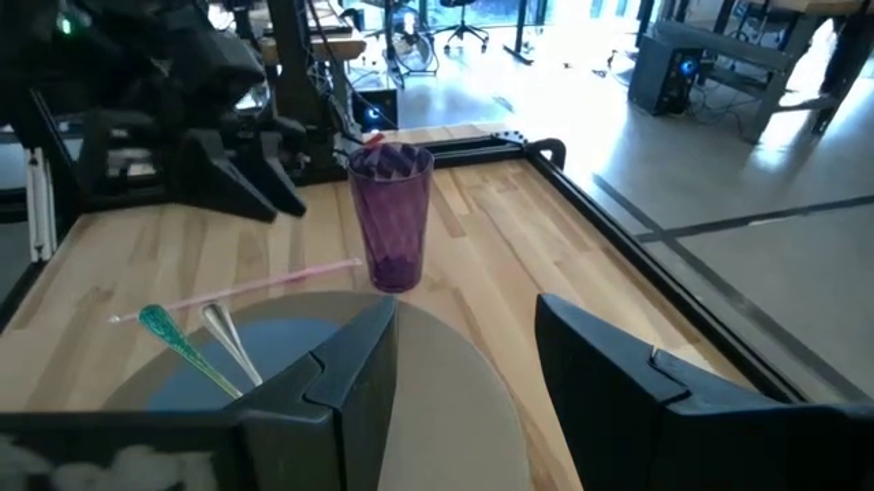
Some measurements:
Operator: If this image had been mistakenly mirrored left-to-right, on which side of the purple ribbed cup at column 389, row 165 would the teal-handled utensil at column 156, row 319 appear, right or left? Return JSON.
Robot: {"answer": "right"}
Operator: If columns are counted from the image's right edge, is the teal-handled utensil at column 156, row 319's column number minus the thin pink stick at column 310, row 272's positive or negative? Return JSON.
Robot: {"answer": "positive"}
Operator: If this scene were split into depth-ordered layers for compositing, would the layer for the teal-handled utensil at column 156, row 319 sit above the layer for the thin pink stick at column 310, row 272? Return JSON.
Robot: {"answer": "yes"}
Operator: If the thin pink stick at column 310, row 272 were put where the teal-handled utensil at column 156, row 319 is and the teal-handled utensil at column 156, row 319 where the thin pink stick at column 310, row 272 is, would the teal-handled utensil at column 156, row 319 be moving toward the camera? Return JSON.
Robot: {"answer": "no"}
